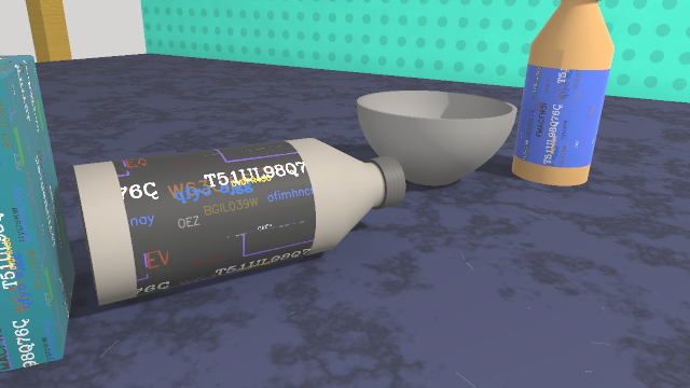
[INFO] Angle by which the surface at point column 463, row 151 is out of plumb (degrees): 25 degrees
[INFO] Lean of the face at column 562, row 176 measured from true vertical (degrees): 0 degrees
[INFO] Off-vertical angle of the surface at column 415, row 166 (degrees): 41 degrees
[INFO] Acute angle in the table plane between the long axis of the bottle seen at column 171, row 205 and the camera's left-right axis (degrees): 30 degrees
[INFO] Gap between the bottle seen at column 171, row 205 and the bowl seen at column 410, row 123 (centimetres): 4.6 cm
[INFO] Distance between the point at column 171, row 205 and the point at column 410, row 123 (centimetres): 17.9 cm
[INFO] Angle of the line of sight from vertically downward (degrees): 69 degrees
